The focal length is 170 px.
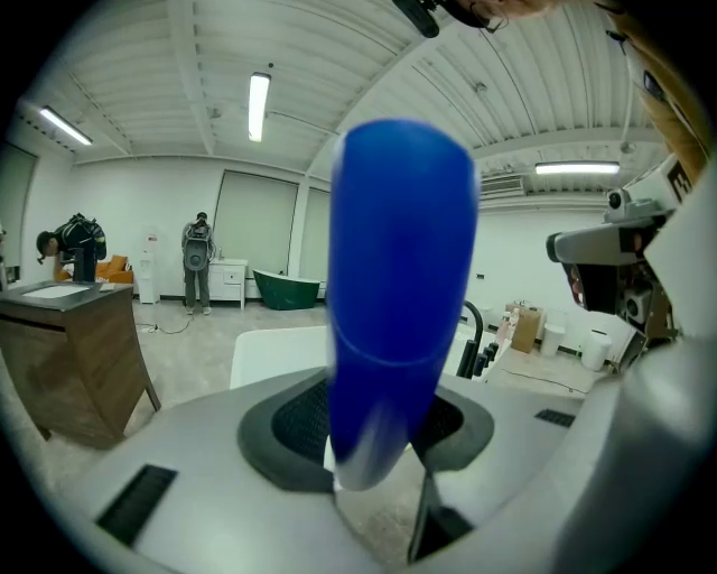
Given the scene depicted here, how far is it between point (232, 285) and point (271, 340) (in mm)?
2379

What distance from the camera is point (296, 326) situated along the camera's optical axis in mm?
2238

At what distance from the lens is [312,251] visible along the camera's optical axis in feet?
11.814

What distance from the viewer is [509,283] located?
267.1cm

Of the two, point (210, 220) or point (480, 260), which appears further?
point (480, 260)

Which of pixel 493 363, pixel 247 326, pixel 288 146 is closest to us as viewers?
pixel 493 363

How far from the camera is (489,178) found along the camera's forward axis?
2203 mm

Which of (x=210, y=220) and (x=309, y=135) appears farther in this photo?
(x=210, y=220)

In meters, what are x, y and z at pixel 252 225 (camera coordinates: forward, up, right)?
(2.855, 1.157, -2.104)

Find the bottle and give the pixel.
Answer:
[398,292]

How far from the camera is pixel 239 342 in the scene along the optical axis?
60.1cm

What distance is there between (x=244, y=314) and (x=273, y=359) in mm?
2241

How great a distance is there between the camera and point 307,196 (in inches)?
127.66

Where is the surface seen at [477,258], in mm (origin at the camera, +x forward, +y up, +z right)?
(3241, 591, 2540)

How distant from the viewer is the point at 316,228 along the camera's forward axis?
355.8 centimetres

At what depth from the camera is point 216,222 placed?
8.091 feet

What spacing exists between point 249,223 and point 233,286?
1.291 m

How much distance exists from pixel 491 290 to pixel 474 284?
40.2 centimetres
